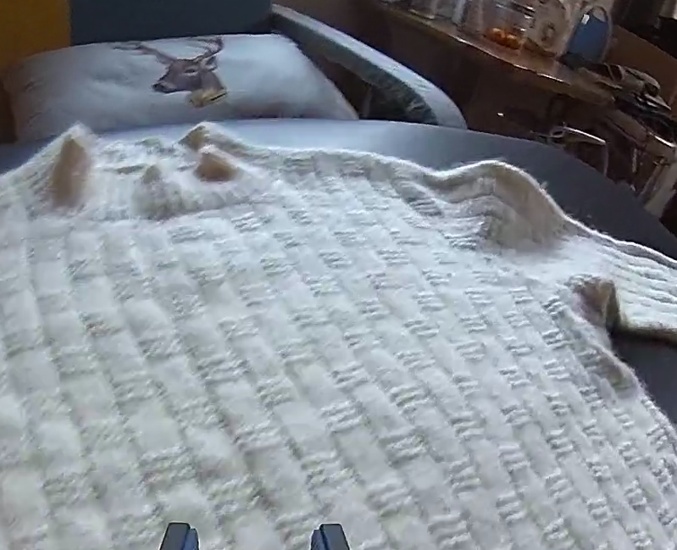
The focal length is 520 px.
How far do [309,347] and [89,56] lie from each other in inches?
26.73

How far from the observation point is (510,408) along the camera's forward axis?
0.232 metres

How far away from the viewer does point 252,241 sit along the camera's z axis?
0.912 feet

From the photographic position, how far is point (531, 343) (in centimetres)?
27.3

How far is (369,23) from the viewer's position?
4.457ft

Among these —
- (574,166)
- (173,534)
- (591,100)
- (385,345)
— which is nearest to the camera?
(173,534)

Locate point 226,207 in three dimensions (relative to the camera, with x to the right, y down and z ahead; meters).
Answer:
(-0.064, -0.041, 0.299)

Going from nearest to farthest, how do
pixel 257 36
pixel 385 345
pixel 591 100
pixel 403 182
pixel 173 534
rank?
1. pixel 173 534
2. pixel 385 345
3. pixel 403 182
4. pixel 257 36
5. pixel 591 100

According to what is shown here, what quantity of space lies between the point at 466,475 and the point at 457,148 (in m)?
0.394

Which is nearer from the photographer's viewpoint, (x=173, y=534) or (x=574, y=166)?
(x=173, y=534)

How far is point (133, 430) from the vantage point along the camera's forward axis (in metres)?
0.167

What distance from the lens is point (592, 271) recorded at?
37.4 centimetres

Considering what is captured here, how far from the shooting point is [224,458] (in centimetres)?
16.9

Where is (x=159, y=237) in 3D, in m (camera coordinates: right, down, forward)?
(-0.091, -0.021, 0.259)

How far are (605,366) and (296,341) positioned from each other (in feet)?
0.613

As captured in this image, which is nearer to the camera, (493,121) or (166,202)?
(166,202)

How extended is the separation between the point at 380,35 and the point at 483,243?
1.248m

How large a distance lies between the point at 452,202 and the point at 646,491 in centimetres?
23.4

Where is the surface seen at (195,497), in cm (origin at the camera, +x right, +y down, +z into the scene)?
(-4.6, 7.2, 15.4)

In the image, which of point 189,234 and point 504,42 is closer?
point 189,234

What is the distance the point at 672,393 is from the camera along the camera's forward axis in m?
0.309

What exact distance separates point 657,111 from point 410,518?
188.8 centimetres

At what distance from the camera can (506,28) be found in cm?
124.1
